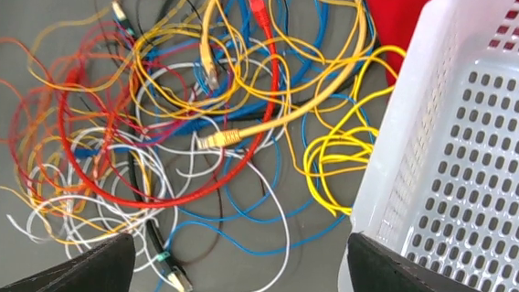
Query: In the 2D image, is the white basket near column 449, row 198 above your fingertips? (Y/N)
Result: Y.
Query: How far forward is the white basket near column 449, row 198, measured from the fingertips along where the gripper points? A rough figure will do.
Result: 4 inches.
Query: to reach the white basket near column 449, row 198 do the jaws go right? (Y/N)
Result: Y.
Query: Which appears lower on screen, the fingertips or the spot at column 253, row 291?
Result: The spot at column 253, row 291.
